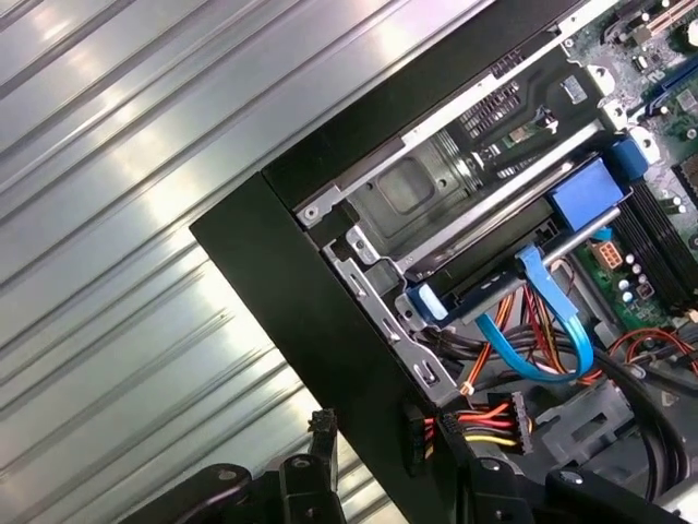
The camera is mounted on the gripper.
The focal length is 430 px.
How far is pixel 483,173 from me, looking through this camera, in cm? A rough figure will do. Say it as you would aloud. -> Thirty-three centimetres
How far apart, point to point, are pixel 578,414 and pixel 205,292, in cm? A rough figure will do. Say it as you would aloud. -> Twenty-nine centimetres
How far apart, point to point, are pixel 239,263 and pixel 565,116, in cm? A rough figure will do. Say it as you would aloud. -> Seventeen centimetres
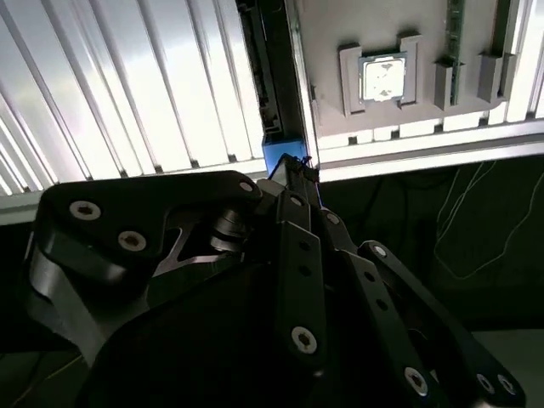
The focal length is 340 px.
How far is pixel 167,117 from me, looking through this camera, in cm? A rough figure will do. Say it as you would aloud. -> Thirty-two centimetres
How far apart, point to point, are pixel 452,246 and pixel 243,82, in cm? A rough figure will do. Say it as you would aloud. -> One hundred thirty-six centimetres
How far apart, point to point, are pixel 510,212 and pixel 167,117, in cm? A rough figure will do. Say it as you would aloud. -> One hundred forty-three centimetres
